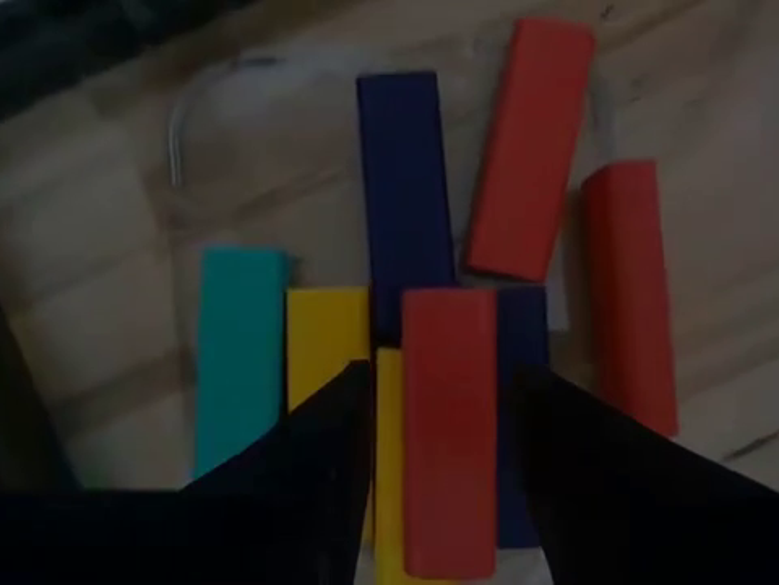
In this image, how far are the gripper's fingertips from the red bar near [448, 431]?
around 32 millimetres
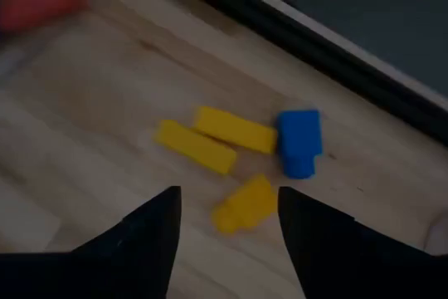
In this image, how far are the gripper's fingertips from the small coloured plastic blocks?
around 140 millimetres
